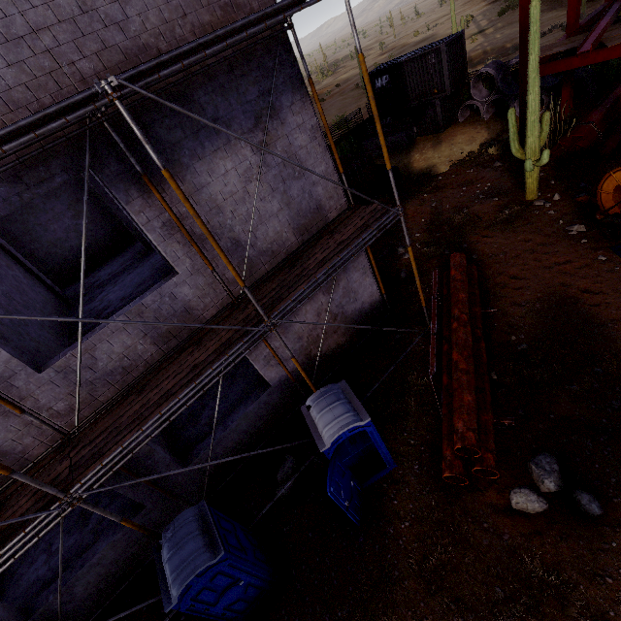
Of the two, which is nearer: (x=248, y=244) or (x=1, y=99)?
(x=1, y=99)

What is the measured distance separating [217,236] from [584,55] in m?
14.0

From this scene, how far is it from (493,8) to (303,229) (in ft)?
366

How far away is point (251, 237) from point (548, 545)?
26.4 feet

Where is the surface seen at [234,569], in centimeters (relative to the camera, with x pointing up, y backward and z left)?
(-465, -558, 137)

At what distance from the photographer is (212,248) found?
6555 millimetres

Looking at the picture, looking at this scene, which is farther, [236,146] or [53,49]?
[236,146]

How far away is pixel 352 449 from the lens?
24.2ft

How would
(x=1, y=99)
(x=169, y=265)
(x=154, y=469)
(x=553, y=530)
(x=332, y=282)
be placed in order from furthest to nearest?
(x=169, y=265)
(x=332, y=282)
(x=154, y=469)
(x=553, y=530)
(x=1, y=99)

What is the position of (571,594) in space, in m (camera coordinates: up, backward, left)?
(-4.45, -4.87, -4.08)

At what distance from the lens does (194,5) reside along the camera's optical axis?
5.21 meters

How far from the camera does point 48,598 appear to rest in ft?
22.0

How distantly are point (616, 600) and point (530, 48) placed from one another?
13614 millimetres

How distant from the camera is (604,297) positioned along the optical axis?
8.23 meters

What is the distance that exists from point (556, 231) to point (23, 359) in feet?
48.7

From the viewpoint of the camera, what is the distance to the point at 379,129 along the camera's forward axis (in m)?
6.06

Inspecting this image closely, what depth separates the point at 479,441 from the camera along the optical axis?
6.19m

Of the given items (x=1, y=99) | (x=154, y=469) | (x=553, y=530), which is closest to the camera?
(x=1, y=99)

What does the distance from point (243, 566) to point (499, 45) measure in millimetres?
67063

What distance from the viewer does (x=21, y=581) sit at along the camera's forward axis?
8492 mm

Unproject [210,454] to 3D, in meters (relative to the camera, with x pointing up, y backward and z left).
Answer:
(-3.63, -7.82, 2.53)

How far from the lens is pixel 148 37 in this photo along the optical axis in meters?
4.98
